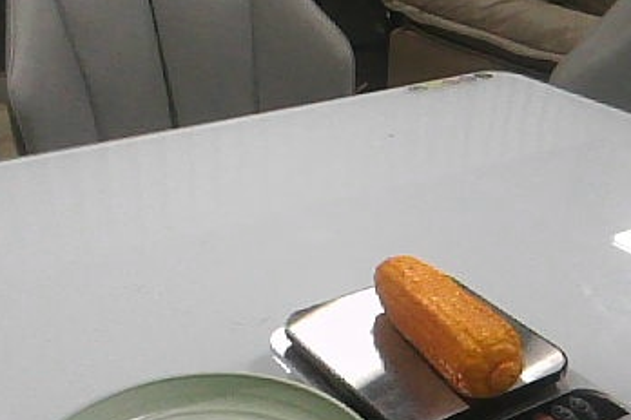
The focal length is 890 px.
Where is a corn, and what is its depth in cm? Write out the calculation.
Pixel: (452, 324)
Opposite edges: (419, 351), (474, 296)
Span in the image = √((474 − 419)² + (351 − 296)²) = 78 px
Real span ≈ 4.6 cm
Distance = focal length × real span / span in the image = 890 × 4.6 / 78 = 52.5 cm
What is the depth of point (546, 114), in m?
1.05
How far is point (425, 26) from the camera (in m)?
1.92
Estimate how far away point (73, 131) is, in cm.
114.0
